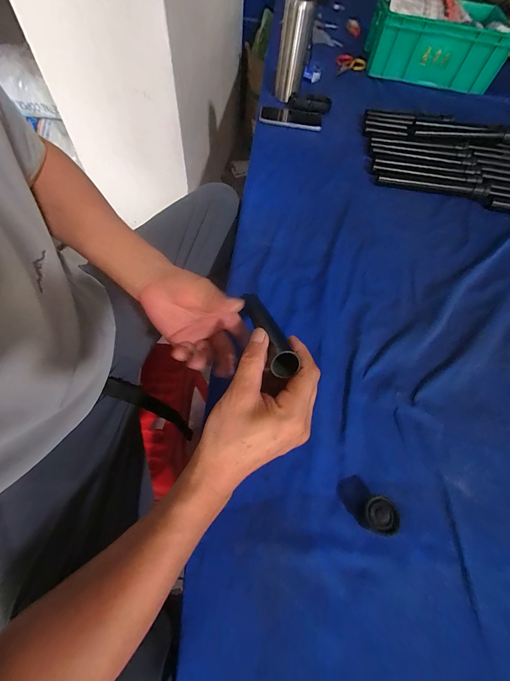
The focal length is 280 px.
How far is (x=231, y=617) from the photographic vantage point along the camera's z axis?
0.254 m

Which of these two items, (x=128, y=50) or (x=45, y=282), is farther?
(x=128, y=50)

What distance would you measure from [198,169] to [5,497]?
1395 mm

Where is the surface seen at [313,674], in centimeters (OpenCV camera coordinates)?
(5.1, 28.9, 24.1)

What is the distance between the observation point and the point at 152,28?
784mm

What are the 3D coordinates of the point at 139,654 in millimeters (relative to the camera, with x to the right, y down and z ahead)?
(-103, 278, 246)

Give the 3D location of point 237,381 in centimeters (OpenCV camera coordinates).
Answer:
(-1.4, 3.3, 22.9)

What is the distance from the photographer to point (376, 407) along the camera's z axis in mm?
367

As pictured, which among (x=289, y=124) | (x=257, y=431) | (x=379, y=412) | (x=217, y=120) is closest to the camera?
(x=257, y=431)

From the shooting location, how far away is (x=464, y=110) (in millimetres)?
908

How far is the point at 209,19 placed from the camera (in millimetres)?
1110

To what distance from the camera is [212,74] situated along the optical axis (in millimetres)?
1192

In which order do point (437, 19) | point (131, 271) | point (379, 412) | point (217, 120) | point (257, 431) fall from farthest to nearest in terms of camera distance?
point (217, 120) → point (437, 19) → point (379, 412) → point (131, 271) → point (257, 431)

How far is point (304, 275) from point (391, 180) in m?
0.358

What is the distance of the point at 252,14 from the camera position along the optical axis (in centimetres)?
143.2

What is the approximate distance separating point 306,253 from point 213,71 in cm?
123.9

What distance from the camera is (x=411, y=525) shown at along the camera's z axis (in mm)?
301

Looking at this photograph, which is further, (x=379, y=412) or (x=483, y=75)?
(x=483, y=75)

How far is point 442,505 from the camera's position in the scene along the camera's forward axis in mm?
313

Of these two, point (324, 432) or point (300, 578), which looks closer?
point (300, 578)

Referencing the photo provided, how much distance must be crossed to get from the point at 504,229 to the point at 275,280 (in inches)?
19.83

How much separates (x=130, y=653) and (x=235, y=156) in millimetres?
2080

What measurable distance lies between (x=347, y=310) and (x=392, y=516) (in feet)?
0.907
